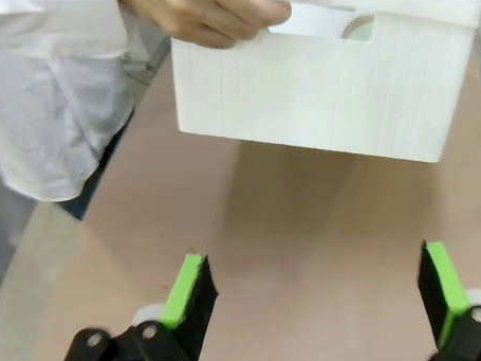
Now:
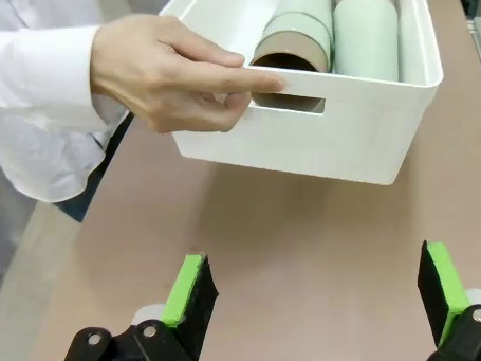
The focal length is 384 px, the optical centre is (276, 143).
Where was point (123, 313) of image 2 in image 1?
[122, 315]
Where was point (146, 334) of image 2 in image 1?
[145, 334]
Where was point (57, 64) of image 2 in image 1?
moved
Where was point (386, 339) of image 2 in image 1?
[385, 340]
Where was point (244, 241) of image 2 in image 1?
[243, 243]
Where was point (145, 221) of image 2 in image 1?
[144, 223]
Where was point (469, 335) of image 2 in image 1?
on the gripper
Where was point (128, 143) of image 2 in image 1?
[127, 145]
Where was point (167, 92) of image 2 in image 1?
moved
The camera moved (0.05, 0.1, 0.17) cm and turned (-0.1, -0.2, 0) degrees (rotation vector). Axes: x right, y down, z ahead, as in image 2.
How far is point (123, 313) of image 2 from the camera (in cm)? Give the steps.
Same point in image 1: (122, 315)
Lens distortion: too large to triangulate
Estimated depth ~ 42.0 cm
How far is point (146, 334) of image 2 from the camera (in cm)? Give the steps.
Same point in image 1: (145, 334)
Lens distortion: too large to triangulate
Estimated depth ~ 8.9 cm
